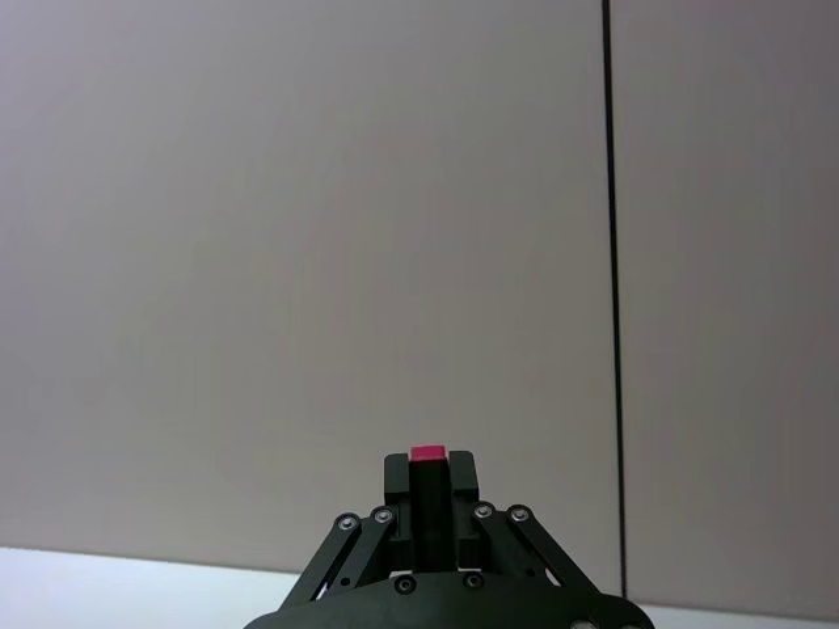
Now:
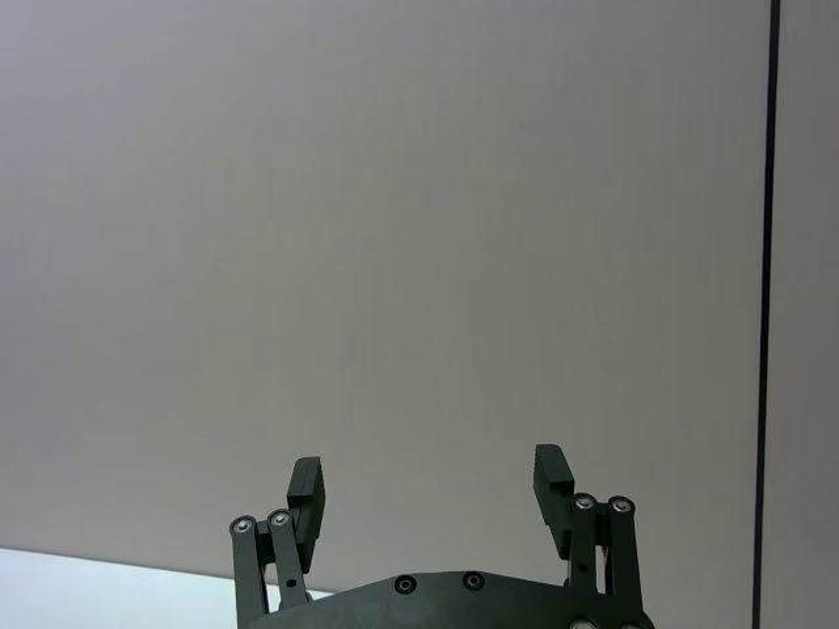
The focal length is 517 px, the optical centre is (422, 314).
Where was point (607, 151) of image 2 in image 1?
[447, 136]
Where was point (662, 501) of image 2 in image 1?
[513, 430]
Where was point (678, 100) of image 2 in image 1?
[504, 90]
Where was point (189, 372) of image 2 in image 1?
[104, 339]
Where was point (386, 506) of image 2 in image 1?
[292, 444]
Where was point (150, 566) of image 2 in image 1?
[98, 503]
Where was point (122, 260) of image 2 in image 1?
[21, 239]
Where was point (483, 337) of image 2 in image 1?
[356, 302]
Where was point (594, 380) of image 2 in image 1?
[451, 336]
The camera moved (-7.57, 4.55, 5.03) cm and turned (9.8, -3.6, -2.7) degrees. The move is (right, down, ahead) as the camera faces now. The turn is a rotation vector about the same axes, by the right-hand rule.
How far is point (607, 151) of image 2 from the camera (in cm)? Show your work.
Match in image 1: (447, 136)
Lens distortion: small
Without the rotation = (447, 136) rotated by (-9.8, 3.6, 2.7) degrees = (484, 232)
Parallax in x = 484 − 607 = -123 px
Pixels from centre = 484 − 422 = 62 px
Depth = (focal length × move right − pixels from centre × move ahead) ÷ parallax = (517 × (-7.57) − 62 × 5.03) ÷ (-123) = (-3913.69 − 311.86) ÷ (-123) = -4225.55 ÷ (-123) = 34.4 cm
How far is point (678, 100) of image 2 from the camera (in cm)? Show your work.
Match in image 1: (504, 90)
Lens distortion: small
Without the rotation = (504, 90) rotated by (-9.8, 3.6, 2.7) degrees = (540, 191)
Parallax in x = 540 − 678 = -138 px
Pixels from centre = 540 − 422 = 118 px
Depth = (focal length × move right − pixels from centre × move ahead) ÷ parallax = (517 × (-7.57) − 118 × 5.03) ÷ (-138) = (-3913.69 − 593.54) ÷ (-138) = -4507.23 ÷ (-138) = 32.7 cm
